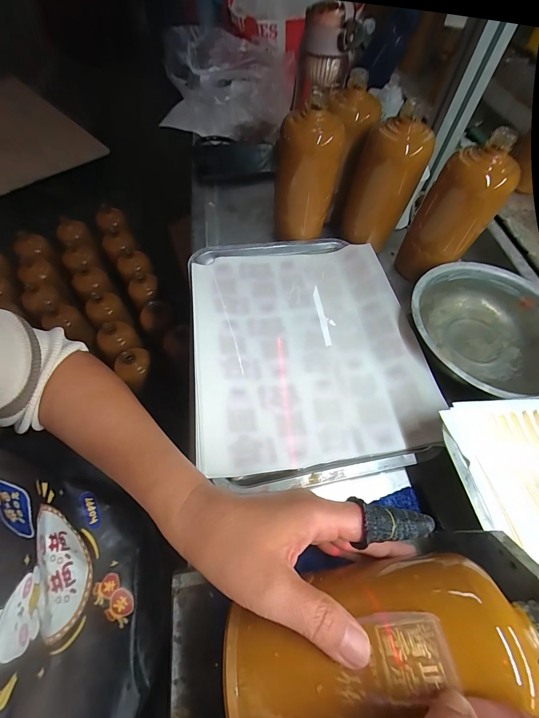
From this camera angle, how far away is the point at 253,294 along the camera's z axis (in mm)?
436

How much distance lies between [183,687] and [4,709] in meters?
0.112

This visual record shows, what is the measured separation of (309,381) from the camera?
365 mm

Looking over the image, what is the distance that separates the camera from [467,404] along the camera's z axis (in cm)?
29.2

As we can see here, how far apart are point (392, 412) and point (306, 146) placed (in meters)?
0.356

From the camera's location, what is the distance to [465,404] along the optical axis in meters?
0.292

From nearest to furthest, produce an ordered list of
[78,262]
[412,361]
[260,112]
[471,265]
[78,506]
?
[78,506] < [412,361] < [471,265] < [260,112] < [78,262]

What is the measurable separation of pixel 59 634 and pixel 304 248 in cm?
49.3

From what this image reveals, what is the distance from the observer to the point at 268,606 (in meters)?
0.155

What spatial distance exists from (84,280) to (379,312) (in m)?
0.699

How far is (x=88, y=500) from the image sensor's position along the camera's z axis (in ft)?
0.932

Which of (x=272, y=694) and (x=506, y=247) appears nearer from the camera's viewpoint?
(x=272, y=694)

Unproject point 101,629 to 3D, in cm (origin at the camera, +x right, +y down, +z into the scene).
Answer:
(-12.6, 20.2, 22.4)

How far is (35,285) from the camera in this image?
0.785 m

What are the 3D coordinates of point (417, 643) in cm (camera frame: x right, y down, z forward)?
(7.6, 14.6, 15.4)

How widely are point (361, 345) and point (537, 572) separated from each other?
257 millimetres

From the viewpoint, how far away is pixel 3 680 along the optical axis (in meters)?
0.156

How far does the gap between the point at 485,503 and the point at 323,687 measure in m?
0.190

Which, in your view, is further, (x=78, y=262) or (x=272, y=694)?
(x=78, y=262)

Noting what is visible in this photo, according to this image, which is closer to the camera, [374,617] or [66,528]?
[374,617]

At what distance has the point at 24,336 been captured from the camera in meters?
0.254

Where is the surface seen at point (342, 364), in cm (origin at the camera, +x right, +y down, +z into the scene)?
(9.2, 0.7, 37.7)

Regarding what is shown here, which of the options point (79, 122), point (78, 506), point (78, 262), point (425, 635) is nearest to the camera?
point (425, 635)
